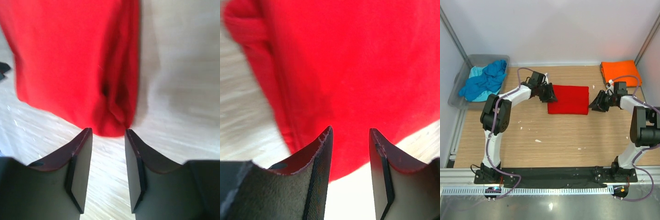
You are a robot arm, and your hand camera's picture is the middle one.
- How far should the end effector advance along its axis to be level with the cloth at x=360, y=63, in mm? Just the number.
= 56
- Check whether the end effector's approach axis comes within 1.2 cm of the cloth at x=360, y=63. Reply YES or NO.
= NO
